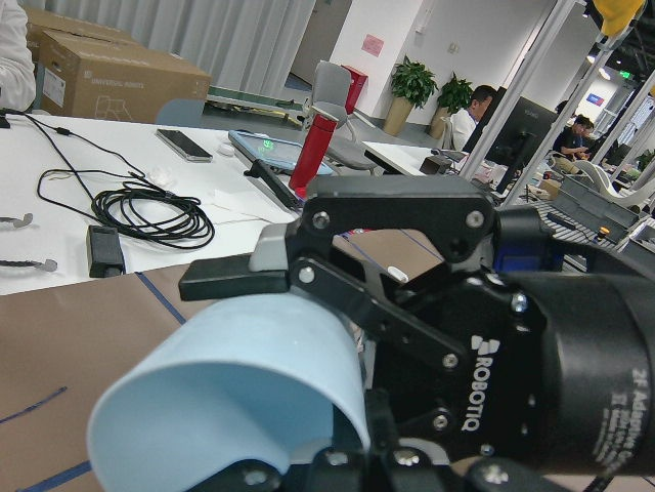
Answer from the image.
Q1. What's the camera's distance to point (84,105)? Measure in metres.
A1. 2.558 m.

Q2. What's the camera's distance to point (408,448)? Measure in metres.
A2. 0.116 m.

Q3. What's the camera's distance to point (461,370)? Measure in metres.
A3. 0.160 m.

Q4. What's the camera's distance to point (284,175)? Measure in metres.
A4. 1.369 m.

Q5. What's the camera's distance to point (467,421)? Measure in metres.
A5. 0.172 m.

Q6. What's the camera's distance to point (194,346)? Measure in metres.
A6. 0.127 m.

